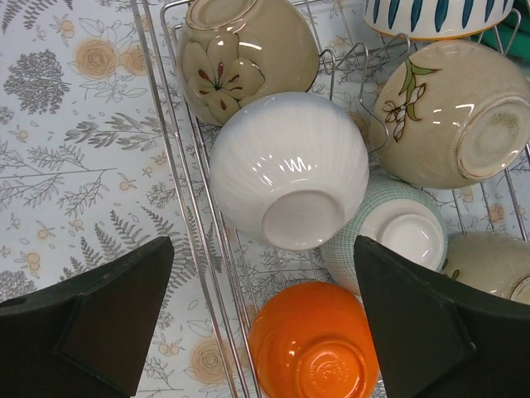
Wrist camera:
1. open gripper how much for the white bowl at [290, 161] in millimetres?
104
